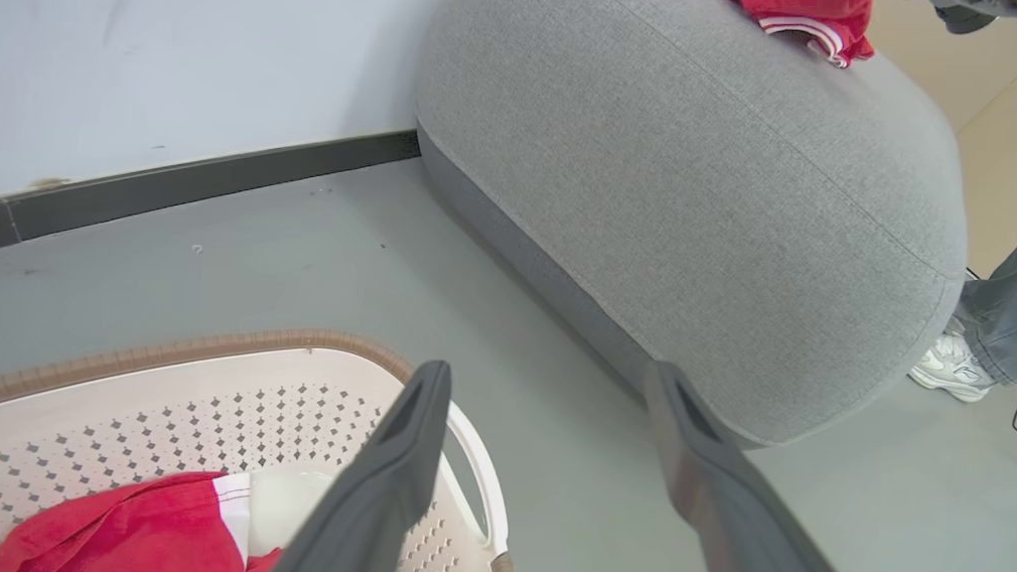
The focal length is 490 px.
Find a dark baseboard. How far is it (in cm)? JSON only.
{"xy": [196, 185], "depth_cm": 48.5}
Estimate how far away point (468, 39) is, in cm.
46.5
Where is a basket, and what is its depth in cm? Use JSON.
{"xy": [215, 345], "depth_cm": 26.3}
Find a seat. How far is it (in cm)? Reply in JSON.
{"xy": [699, 190], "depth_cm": 39.3}
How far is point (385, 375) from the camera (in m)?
0.30
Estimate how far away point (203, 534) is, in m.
0.30
